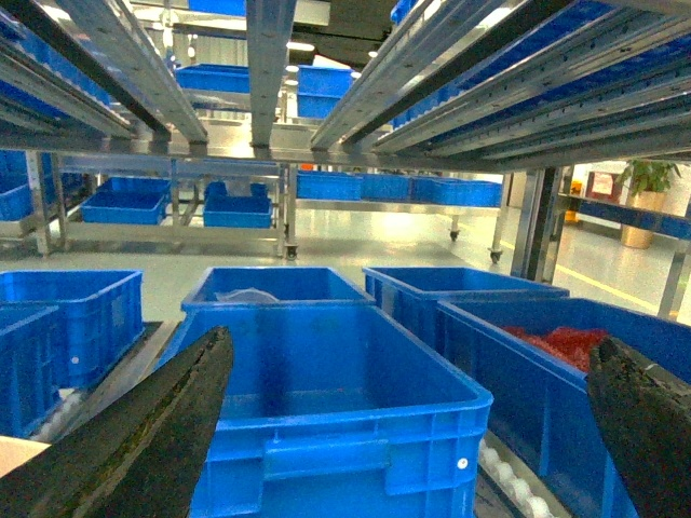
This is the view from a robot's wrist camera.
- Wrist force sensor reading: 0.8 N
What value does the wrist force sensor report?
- The wrist force sensor reports 0.8 N.
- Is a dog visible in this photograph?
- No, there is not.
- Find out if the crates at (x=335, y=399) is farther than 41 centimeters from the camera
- yep
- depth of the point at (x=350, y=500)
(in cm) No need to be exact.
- Depth: 37 centimeters.
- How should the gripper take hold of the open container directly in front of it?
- Grip it firmly by the rim.
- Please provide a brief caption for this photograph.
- Blue bins on metal racking
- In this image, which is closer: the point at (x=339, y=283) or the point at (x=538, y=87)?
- The point at (x=538, y=87) is nearer.
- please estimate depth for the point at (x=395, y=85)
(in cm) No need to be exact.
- Its depth is about 53 centimeters.
